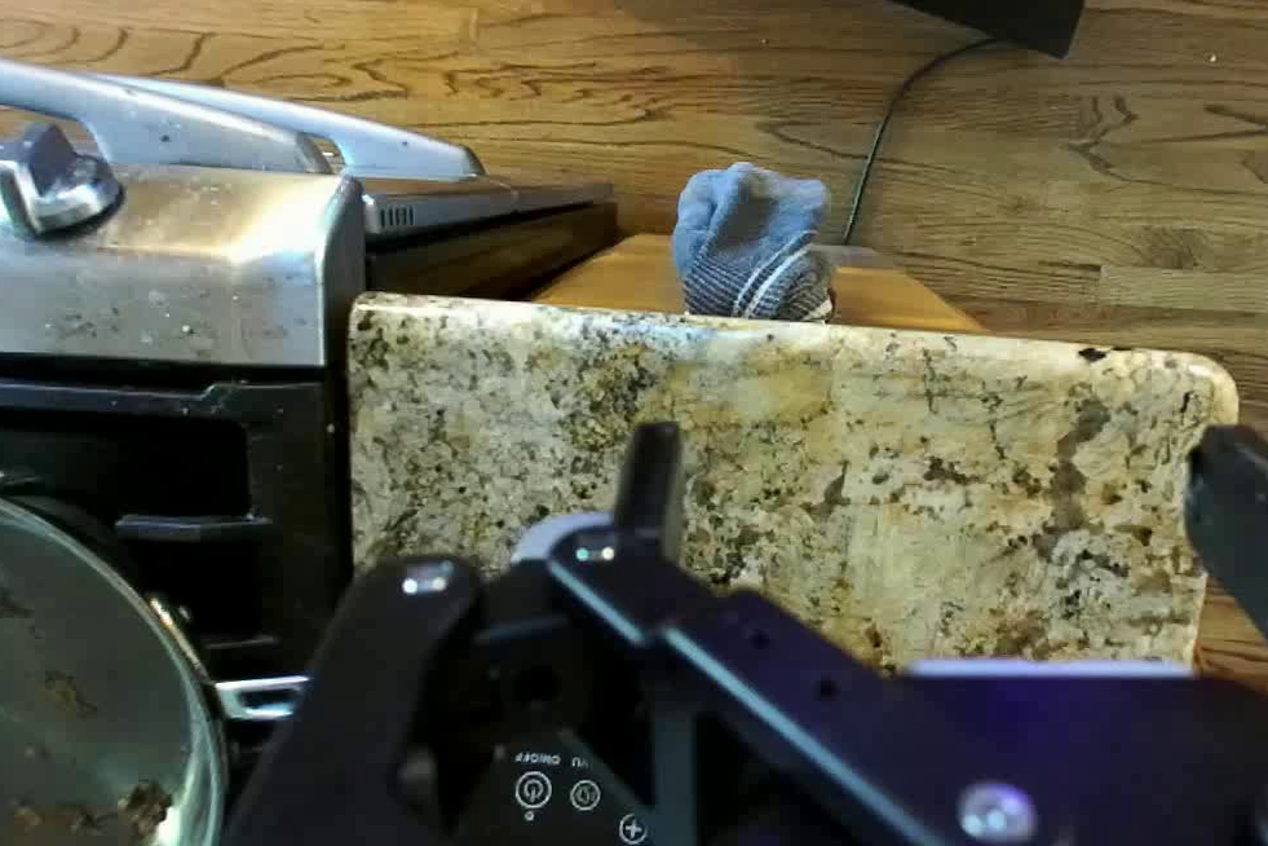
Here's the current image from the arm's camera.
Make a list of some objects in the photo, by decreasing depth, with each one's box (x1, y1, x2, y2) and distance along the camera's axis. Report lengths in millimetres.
1. gray towel: [672, 163, 832, 321], 596 mm
2. black metal bar: [115, 514, 278, 543], 433 mm

